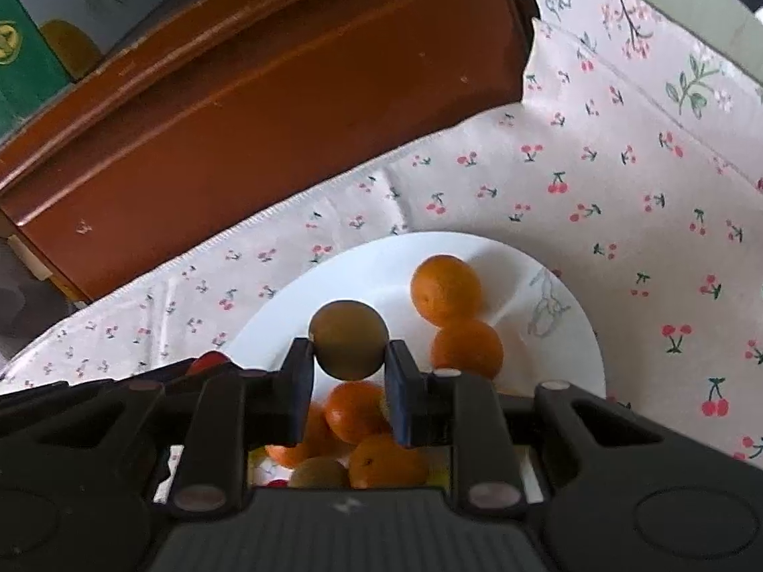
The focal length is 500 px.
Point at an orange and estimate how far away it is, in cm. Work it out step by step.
Location: (444, 290)
Edges: (412, 297), (478, 279)
Size in the image = √((478 − 412)² + (297 − 279)²) = 68 px
True size ≈ 3.2 cm
Distance from the camera = focal length × true size / size in the image = 500 × 3.2 / 68 = 23.5 cm
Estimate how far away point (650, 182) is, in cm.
23.3
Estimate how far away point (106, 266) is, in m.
0.402
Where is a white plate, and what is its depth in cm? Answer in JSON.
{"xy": [548, 338], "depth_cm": 20.4}
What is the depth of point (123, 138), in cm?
32.8
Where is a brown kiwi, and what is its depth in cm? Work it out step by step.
Location: (346, 332)
Edges: (348, 300), (348, 380)
Size in the image = 380 − 300 = 80 px
True size ≈ 2.4 cm
Distance from the camera = focal length × true size / size in the image = 500 × 2.4 / 80 = 15.0 cm
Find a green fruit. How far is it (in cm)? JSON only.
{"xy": [317, 471], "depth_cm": 18.8}
